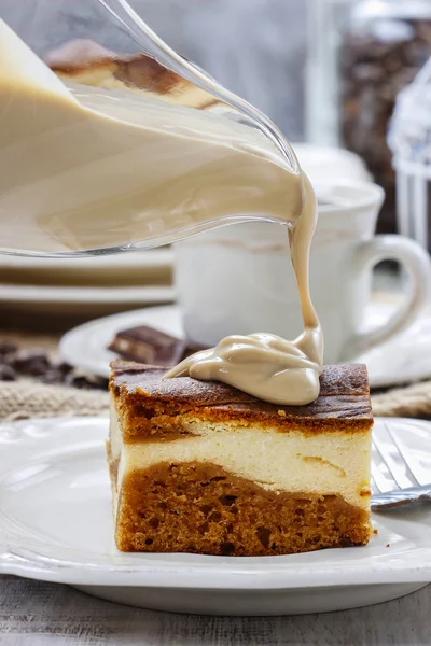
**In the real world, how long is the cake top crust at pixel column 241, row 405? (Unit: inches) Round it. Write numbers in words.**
three inches

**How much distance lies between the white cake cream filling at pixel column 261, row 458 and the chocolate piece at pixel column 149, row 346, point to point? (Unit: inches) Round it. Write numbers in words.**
seven inches

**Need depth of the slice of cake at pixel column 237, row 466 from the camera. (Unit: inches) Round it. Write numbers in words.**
seventeen inches

